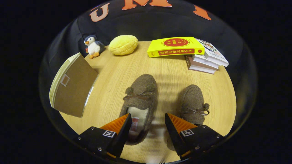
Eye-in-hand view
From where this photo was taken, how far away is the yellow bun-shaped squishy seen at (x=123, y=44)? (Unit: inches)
12.5 inches
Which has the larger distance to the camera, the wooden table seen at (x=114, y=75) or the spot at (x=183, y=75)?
the wooden table seen at (x=114, y=75)
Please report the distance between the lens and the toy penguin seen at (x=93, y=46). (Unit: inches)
14.6 inches
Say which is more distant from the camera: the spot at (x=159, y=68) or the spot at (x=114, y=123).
the spot at (x=159, y=68)
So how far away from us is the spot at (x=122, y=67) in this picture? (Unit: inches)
13.5 inches
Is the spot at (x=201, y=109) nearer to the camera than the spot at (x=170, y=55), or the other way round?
the spot at (x=201, y=109)
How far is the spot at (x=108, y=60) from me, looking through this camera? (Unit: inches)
15.6 inches
